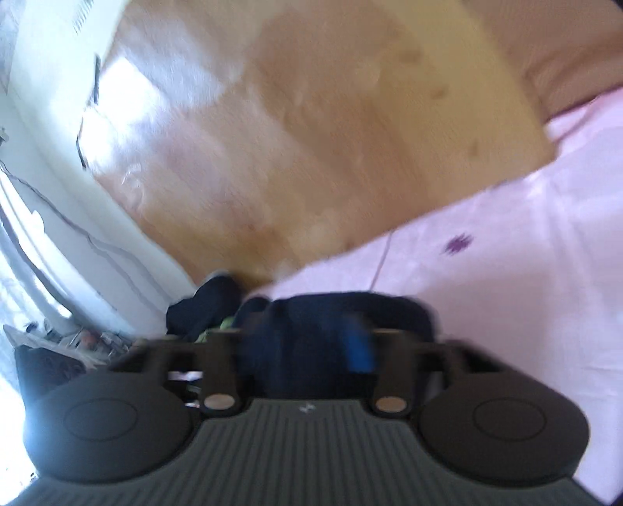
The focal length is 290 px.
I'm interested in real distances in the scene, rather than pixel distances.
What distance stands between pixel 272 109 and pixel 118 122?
1.101ft

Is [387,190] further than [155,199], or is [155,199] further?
[155,199]

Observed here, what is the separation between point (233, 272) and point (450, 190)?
0.39 m

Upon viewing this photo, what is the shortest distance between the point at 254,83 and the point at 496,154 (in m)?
0.29

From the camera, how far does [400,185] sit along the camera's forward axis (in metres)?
0.31

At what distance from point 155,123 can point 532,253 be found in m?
0.53

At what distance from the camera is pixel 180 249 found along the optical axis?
55.1cm

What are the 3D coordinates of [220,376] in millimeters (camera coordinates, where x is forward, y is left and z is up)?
(67, 23, -30)

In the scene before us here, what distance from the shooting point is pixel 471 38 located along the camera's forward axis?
0.615 feet

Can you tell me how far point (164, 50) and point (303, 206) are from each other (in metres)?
0.33

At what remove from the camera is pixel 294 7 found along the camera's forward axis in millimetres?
239

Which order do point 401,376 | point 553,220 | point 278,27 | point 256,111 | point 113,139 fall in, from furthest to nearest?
point 113,139 > point 256,111 > point 278,27 > point 553,220 > point 401,376

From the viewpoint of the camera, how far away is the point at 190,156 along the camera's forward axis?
16.45 inches

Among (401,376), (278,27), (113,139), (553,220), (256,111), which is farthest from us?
(113,139)

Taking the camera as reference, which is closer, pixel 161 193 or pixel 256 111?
pixel 256 111

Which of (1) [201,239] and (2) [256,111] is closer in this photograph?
(2) [256,111]

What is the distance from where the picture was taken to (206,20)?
0.28m

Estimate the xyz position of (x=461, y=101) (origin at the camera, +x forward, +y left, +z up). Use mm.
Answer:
(228, -144, 151)

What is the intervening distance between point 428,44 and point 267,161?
0.803 ft

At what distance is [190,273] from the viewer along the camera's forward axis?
579 mm

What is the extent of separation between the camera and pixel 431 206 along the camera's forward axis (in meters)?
0.30

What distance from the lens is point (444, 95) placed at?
0.766 ft

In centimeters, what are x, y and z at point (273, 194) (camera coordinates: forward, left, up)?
(39.2, 5.3, 8.5)
